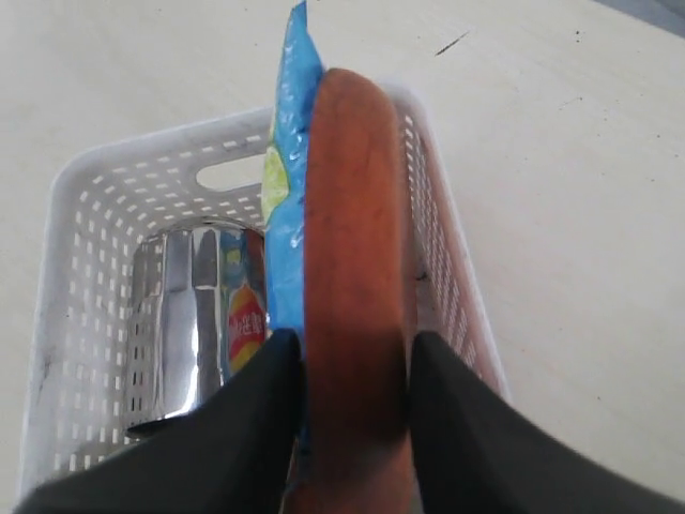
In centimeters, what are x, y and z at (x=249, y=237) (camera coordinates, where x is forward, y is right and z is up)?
(21.5, -3.7, 0.0)

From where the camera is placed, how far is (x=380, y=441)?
108mm

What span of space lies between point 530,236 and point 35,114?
31.4 cm

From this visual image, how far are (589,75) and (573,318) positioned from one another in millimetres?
132

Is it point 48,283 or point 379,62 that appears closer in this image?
point 48,283

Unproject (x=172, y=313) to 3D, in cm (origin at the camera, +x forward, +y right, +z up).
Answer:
(19.9, -6.3, -2.9)

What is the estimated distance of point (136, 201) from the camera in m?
0.224

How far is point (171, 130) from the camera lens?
20.3cm

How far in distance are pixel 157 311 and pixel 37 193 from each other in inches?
6.70

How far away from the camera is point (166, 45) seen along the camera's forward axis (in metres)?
0.350

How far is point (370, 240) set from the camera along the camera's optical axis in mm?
111

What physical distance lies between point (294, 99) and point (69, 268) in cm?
11.9

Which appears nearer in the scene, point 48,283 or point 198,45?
point 48,283

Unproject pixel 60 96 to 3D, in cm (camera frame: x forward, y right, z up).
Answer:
(34.9, -18.4, 9.2)

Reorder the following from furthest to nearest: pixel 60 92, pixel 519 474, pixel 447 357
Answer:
pixel 60 92, pixel 447 357, pixel 519 474

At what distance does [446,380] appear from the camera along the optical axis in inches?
3.60

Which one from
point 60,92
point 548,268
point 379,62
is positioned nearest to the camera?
point 548,268

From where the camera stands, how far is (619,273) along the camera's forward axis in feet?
0.770

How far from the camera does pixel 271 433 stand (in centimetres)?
8.3

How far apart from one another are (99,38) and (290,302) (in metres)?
0.331

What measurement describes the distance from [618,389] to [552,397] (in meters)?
0.026

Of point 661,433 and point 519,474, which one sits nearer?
point 519,474

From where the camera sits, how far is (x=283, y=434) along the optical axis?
3.75 inches
